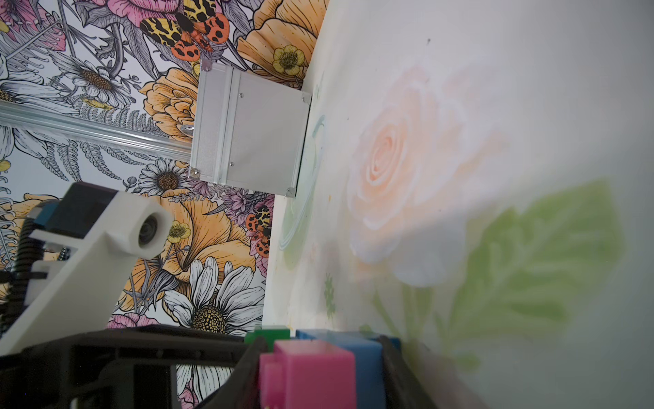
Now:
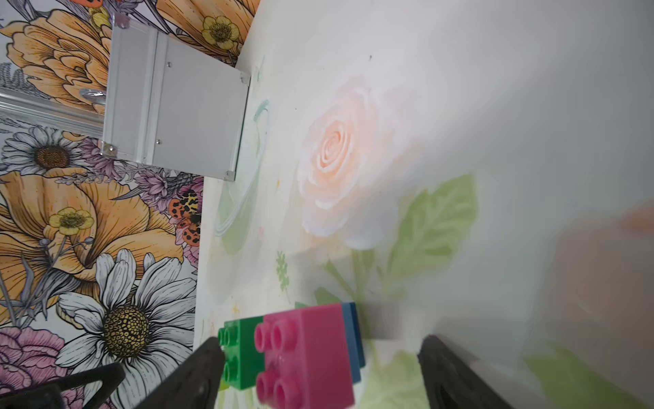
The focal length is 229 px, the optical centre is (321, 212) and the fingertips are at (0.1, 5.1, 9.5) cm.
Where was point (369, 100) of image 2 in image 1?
[427, 93]
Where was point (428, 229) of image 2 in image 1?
[517, 271]
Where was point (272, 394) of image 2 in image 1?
out of view
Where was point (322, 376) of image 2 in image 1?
out of view
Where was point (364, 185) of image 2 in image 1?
[420, 201]
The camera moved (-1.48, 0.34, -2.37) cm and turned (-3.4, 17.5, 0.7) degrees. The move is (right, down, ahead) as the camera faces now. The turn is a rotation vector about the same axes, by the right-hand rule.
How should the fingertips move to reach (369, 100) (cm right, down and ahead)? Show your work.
Match in image 1: (427, 93)
Lens distortion: small
Corrected for the turn = (427, 93) rotated by (3.4, -17.5, -0.7) degrees = (351, 86)
Shift in x = 351 - 369 = -18 px
Pixels from centre = 351 - 321 = 30 px
Depth = (focal length * move right - pixels from centre * move ahead) / shift = (229 * (-1.48) - 30 * (-2.37)) / (-18) = (-338.92 - (-71.1)) / (-18) = -267.82 / (-18) = 14.9 cm
Right of the camera: about 3.2 cm
Down from the camera: about -6.8 cm
From the fingertips = (right, down, depth) - fingertips = (3.2, -6.8, 14.9) - (0.1, 5.1, 9.5) = (3.1, -11.9, 5.4) cm
Would the fingertips close on that exact spot? no
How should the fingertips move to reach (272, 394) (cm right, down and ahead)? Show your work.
Match in image 1: out of view, so can't triangulate
Estimated depth: about 9.5 cm
Right of the camera: about -2.0 cm
Down from the camera: about 7.0 cm
From the fingertips = (right, down, depth) - fingertips = (-2.0, 7.0, 9.5) - (0.1, 5.1, 9.5) = (-2.1, 1.9, 0.0) cm
Would the fingertips close on that exact spot? maybe
